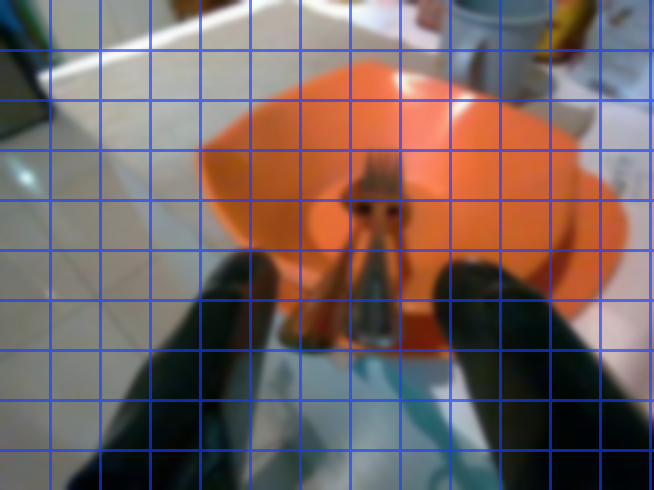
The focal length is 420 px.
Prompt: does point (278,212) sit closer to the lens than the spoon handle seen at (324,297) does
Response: No

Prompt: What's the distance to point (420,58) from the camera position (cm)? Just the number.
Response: 42.1

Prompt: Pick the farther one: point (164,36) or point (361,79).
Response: point (164,36)

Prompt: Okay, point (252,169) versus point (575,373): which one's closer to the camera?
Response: point (575,373)

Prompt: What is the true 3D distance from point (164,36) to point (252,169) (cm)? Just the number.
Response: 35.1

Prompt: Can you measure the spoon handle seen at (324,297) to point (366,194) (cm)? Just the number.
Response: 11.3

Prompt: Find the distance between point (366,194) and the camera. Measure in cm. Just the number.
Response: 24.5

